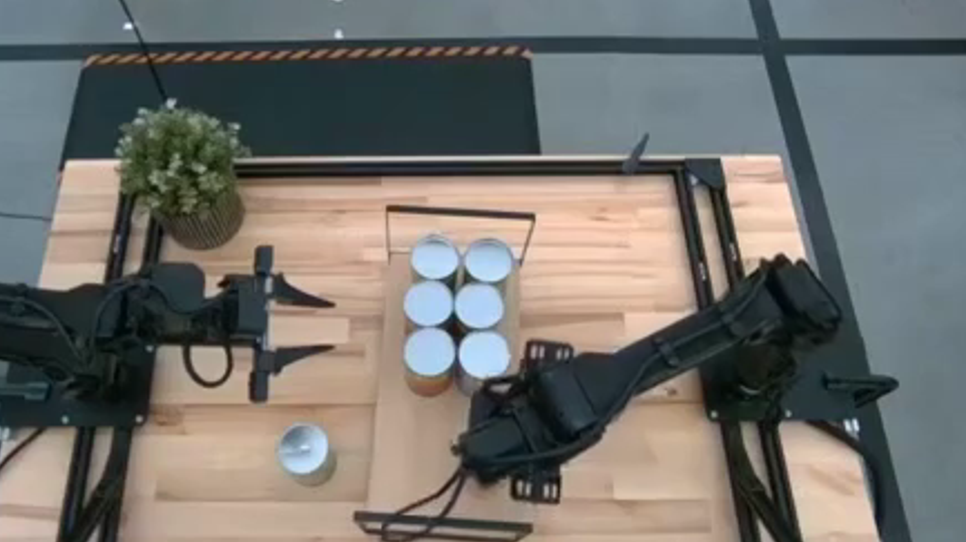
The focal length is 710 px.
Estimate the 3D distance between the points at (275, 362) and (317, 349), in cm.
5.4
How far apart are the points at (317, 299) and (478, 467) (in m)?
0.294
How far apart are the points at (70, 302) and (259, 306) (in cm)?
20.7
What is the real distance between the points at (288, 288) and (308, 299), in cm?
2.8
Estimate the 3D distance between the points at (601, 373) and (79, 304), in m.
0.553
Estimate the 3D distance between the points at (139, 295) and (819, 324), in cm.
66.8
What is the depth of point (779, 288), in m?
0.680
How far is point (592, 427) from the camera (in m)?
0.625
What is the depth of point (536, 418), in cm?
67.3
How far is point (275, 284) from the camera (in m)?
0.842
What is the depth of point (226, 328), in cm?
78.6
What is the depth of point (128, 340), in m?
0.766
